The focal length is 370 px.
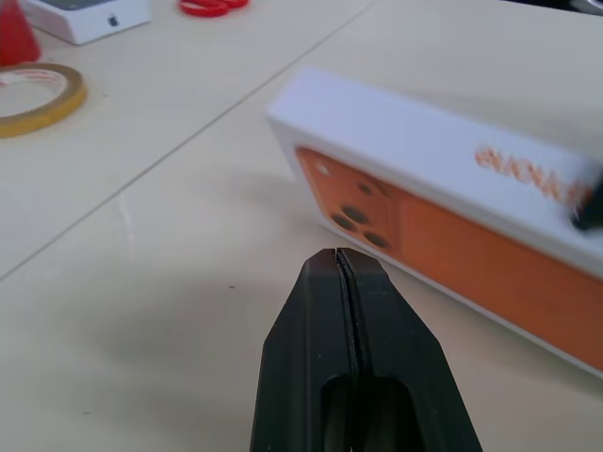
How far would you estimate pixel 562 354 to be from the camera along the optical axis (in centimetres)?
15.1

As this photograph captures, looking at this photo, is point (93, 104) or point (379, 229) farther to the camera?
point (93, 104)

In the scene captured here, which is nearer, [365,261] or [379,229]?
[365,261]

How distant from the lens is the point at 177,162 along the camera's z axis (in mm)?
257

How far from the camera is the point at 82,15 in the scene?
0.390 m

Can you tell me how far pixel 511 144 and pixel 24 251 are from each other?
0.808 ft

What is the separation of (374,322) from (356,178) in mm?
94

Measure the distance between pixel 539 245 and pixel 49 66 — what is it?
421mm

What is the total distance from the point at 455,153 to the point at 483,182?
14 millimetres

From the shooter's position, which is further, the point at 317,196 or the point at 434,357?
the point at 317,196

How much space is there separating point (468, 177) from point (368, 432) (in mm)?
89

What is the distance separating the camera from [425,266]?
16.9 cm

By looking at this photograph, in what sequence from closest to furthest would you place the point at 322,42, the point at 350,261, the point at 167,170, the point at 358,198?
the point at 350,261 < the point at 358,198 < the point at 167,170 < the point at 322,42

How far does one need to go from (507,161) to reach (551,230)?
0.086ft

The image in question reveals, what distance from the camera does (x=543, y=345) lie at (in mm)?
155

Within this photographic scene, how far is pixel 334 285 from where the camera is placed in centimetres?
7.3

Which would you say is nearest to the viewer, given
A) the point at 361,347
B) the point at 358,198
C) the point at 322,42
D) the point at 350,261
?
the point at 361,347

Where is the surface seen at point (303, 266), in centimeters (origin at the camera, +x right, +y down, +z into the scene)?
(0.1, 0.9, 8.3)

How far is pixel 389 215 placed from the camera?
0.156 m

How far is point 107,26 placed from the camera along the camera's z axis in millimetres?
412

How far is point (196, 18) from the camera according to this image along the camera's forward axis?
445 mm

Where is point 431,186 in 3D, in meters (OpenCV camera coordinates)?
(0.044, -0.014, 0.125)

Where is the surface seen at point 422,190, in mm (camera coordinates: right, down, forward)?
(42, -13, 129)
